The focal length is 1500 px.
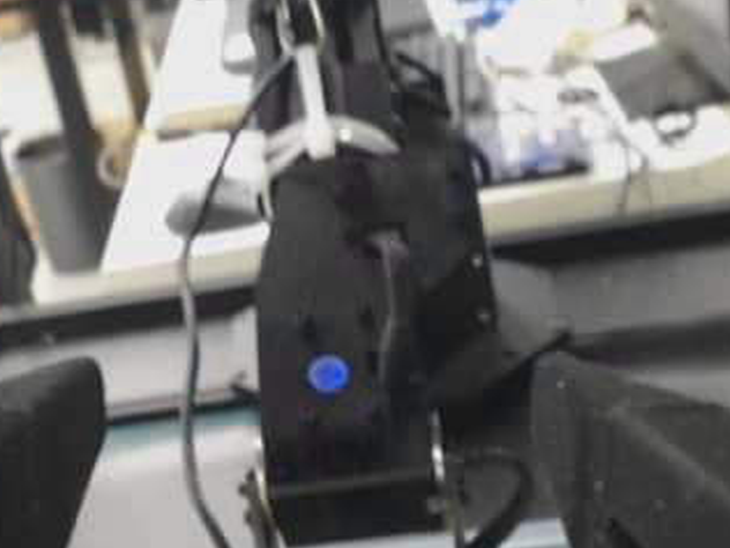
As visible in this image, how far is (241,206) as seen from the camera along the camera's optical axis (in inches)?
48.04

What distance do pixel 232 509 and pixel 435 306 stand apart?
145 mm

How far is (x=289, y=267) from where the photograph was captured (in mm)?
473

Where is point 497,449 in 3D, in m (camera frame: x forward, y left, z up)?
(0.708, -0.062, -0.083)

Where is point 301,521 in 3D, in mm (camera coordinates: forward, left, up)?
(446, 19, -74)

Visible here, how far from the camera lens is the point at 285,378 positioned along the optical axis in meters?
0.450

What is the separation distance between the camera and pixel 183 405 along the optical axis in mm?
809

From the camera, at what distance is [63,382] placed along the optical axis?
0.459ft

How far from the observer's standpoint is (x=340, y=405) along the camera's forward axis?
1.457 ft

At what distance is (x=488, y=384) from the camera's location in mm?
776

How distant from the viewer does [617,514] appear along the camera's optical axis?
0.129 metres

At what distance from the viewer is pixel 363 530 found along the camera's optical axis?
0.449m

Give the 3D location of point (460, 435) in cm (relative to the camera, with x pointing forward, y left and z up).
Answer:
(76.3, -4.9, -8.2)
